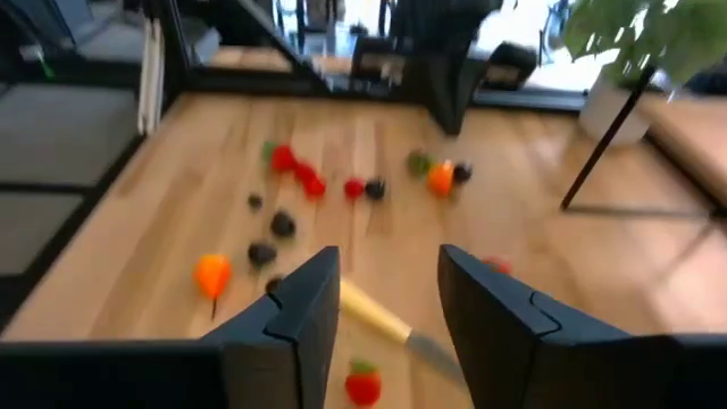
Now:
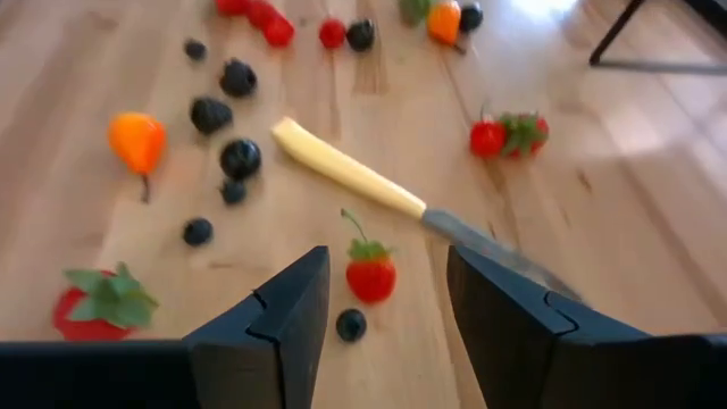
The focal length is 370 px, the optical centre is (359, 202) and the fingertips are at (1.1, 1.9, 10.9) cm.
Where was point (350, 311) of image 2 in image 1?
out of view
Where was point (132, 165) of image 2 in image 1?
[207, 293]
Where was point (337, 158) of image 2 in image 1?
[348, 290]
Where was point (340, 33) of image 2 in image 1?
[359, 188]
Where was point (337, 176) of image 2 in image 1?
[349, 305]
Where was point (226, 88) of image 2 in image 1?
[274, 231]
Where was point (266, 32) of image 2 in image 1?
[306, 185]
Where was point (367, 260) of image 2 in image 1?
[362, 373]
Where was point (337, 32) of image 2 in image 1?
[358, 188]
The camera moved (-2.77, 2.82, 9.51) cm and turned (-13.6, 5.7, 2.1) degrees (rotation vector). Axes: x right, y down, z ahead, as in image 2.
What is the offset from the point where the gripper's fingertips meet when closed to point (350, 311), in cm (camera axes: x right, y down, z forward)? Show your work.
Match in image 1: out of view, so can't triangulate
Estimated depth ≈ 18.0 cm
Right of the camera = (x - centre x) * depth / focal length = (350 - 359) * 18.0 / 370 = -0.4 cm
Down from the camera = (y - centre y) * depth / focal length = (311 - 202) * 18.0 / 370 = 5.3 cm
From the fingertips = (right, down, depth) - fingertips = (-0.4, 5.3, 18.0) - (1.1, 1.9, 10.9) = (-1.5, 3.4, 7.1) cm
Between the fingers? no
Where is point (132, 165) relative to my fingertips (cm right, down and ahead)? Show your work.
Match in image 1: (207, 293)
Lens distortion: small
Corrected for the turn = (207, 293) rotated by (13.6, -5.7, -2.1) degrees = (170, 212)
Shift in y = 212 - 165 = 47 px
Pixels from centre = 212 - 202 = 10 px
Depth = (focal length * move down - pixels from centre * move ahead) / shift = (370 * 2.82 - 10 * 9.51) / 47 = (1043.4 - 95.1) / 47 = 948.3 / 47 = 20.2 cm
Right of the camera ≈ -12.6 cm
Down from the camera ≈ -2.0 cm
From the fingertips = (right, down, depth) - fingertips = (-12.6, -2.0, 20.2) - (1.1, 1.9, 10.9) = (-13.7, -3.9, 9.3) cm
Between the fingers? no
